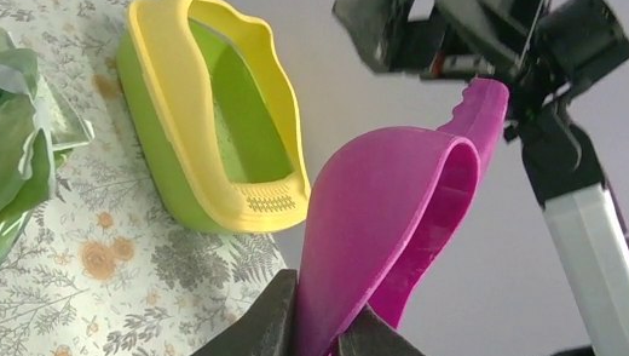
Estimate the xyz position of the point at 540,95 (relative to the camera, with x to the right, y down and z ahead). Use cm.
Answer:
(19.0, -6.9, 43.9)

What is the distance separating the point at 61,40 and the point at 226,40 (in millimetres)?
275

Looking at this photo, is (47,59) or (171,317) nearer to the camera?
(171,317)

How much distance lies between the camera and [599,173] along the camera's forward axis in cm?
43.1

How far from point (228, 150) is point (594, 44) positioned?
0.61m

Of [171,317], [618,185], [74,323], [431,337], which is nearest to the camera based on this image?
[74,323]

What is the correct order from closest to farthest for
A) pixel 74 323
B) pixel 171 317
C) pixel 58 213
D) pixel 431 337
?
pixel 74 323 < pixel 58 213 < pixel 171 317 < pixel 431 337

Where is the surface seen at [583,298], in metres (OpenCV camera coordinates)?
(0.245, 0.110, 0.461)

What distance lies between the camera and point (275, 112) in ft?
2.92

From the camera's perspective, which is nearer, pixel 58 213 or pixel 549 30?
pixel 549 30

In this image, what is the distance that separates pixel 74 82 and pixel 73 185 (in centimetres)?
15.7

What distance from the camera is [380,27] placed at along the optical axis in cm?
40.3

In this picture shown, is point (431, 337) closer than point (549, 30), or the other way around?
point (549, 30)

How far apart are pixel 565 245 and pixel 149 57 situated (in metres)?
0.54

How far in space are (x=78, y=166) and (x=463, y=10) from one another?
1.552ft

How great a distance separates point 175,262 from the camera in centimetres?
66.6

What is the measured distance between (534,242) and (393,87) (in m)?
0.34

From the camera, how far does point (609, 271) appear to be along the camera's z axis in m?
0.44

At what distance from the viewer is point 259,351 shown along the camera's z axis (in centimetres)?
8.6

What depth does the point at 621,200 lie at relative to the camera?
29.19 inches

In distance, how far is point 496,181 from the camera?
32.13 inches

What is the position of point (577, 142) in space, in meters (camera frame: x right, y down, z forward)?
(0.219, -0.029, 0.431)

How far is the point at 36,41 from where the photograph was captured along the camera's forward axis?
653 millimetres
